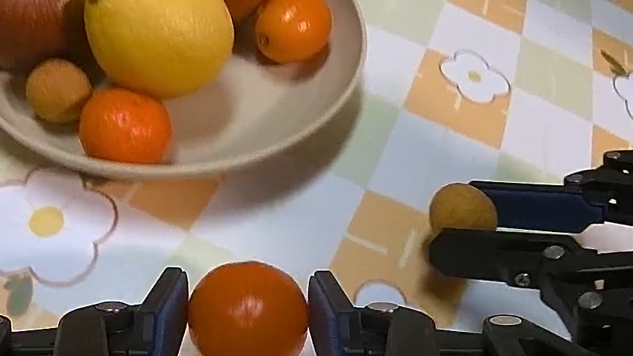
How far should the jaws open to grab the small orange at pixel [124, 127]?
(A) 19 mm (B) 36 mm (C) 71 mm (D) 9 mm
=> B
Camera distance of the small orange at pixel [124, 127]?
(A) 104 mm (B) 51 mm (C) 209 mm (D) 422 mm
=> C
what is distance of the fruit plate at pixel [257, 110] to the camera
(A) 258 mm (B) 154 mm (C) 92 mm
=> A
